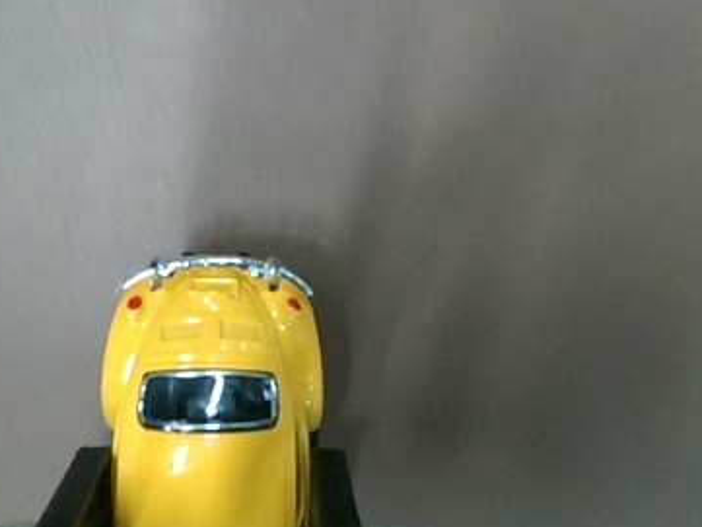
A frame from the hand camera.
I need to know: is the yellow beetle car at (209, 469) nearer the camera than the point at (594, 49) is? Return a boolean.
true

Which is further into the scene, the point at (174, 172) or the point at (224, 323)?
the point at (174, 172)

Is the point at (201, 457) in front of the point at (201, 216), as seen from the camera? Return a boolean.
true

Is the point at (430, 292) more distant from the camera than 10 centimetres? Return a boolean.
true

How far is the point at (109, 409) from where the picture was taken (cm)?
15.2 centimetres

